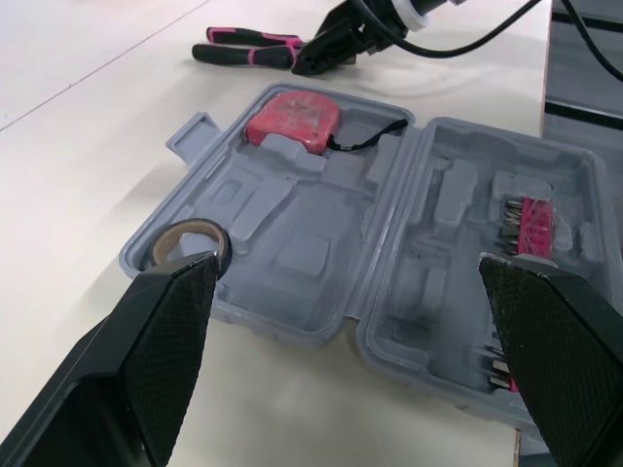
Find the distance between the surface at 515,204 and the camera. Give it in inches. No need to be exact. about 9 inches
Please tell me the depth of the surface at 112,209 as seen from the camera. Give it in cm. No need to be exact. about 24 centimeters
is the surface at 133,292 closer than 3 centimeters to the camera no
